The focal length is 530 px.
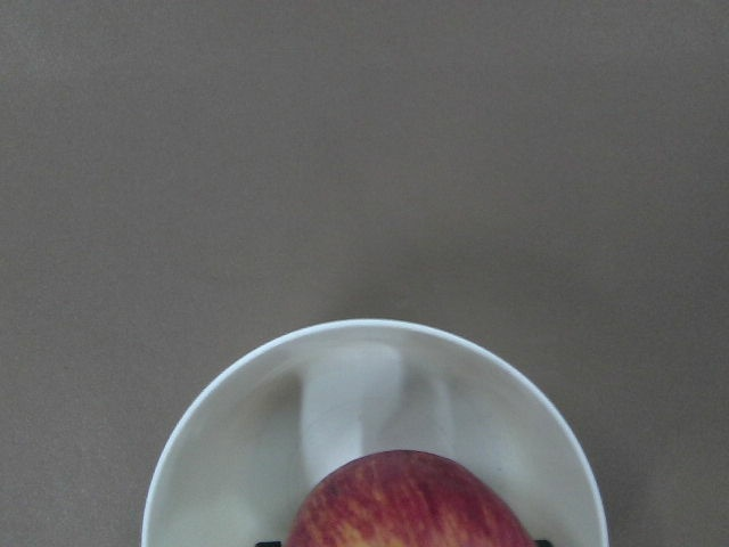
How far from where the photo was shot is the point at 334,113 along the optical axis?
0.182 m

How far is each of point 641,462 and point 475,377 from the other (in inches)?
2.70

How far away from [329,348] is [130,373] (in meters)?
0.072

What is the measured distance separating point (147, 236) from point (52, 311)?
43 mm

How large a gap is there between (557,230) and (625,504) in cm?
9.5

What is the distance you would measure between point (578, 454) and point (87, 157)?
0.593 feet

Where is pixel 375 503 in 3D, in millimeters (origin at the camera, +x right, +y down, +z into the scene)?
(3, 56, 130)

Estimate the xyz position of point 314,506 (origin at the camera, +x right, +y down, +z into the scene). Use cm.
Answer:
(-1.3, 6.0, 13.9)

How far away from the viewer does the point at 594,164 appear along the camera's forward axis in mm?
178

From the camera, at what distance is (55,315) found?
0.186 meters

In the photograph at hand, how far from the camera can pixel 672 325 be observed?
17.7 cm

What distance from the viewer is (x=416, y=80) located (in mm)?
181

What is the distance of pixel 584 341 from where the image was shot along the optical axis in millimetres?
178

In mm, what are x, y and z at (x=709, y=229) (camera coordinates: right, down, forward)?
(115, -16, 177)

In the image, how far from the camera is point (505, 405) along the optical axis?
0.528 ft

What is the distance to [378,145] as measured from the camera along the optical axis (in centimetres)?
18.1

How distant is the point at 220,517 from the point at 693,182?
0.188 meters

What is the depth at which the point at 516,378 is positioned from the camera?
5.22 inches
